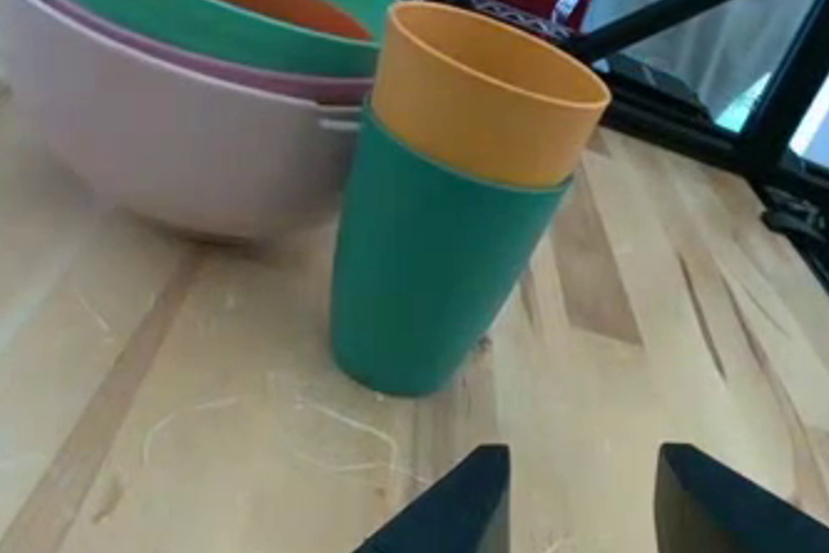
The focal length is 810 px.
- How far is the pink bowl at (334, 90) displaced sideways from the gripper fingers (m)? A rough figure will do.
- 0.07 m left.
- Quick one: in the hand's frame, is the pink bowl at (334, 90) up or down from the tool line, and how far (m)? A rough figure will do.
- It's 0.04 m up in the gripper's frame.
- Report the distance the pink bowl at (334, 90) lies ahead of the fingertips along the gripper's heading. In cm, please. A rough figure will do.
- The pink bowl at (334, 90) is 21 cm ahead.
